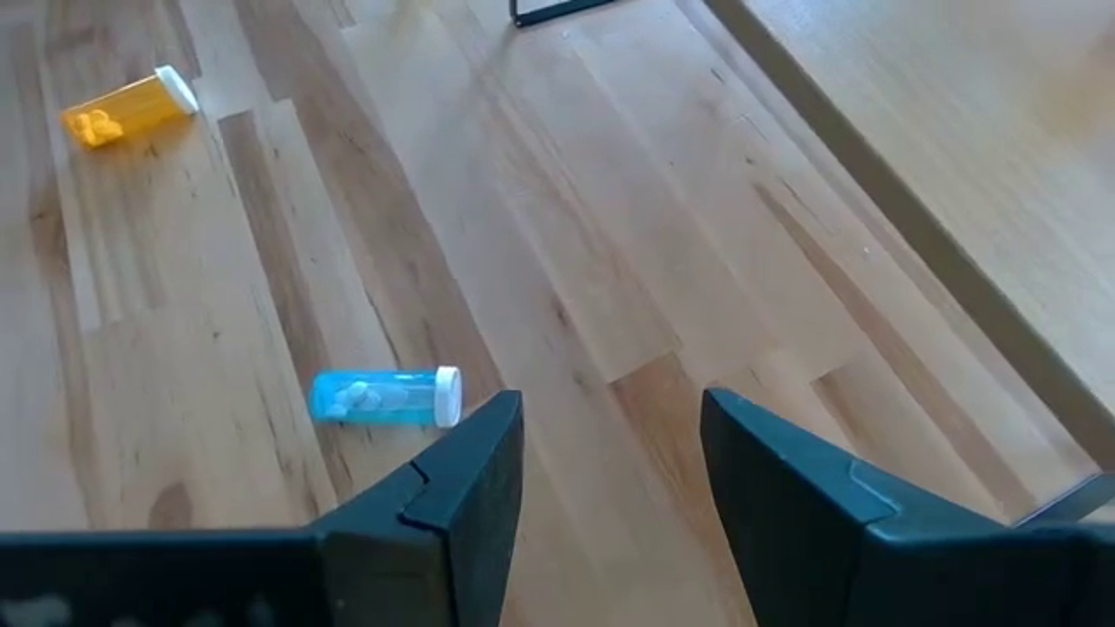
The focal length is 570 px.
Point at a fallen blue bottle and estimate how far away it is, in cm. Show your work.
Location: (387, 396)
Endpoints: (309, 397), (460, 397)
Apparent size = 460 − 309 = 151 px
Actual size ≈ 6.7 cm
Distance from the camera = focal length × actual size / apparent size = 570 × 6.7 / 151 = 25.3 cm
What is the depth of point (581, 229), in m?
0.31
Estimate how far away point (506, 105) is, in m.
0.35
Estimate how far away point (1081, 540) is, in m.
0.04
